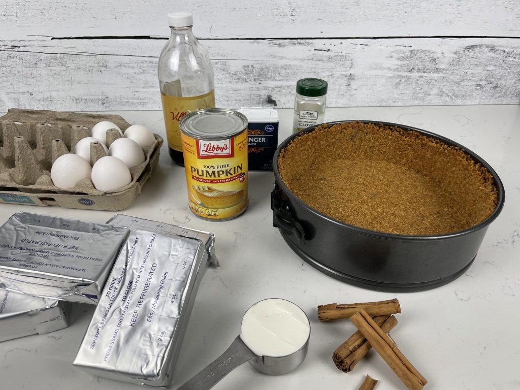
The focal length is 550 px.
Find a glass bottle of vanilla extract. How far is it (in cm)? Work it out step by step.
Pixel: (183, 78)
Opposite edges: (179, 165), (186, 12)
Size in the image = √((186 - 179)² + (165 - 12)²) = 153 px
Physical size ≈ 18.2 cm
Depth = focal length × physical size / size in the image = 550 × 18.2 / 153 = 65.4 cm
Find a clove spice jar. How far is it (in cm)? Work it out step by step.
Pixel: (309, 103)
Opposite edges: (301, 129), (316, 78)
Size in the image = √((316 - 301)² + (129 - 78)²) = 53 px
Physical size ≈ 6.3 cm
Depth = focal length × physical size / size in the image = 550 × 6.3 / 53 = 65.4 cm
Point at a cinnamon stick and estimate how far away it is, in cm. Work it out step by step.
Pixel: (356, 307)
Opposite edges: (318, 312), (399, 306)
Size in the image = √((399 - 318)² + (312 - 306)²) = 81 px
Physical size ≈ 7.3 cm
Depth = focal length × physical size / size in the image = 550 × 7.3 / 81 = 49.6 cm
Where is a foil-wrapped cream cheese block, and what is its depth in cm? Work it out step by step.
Pixel: (144, 308)
Opposite edges: (112, 378), (176, 236)
Size in the image = √((176 - 112)² + (378 - 236)²) = 156 px
Physical size ≈ 12.9 cm
Depth = focal length × physical size / size in the image = 550 × 12.9 / 156 = 45.5 cm
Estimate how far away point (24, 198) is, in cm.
60.2
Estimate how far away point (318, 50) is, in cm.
78.5
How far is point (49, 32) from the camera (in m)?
0.75
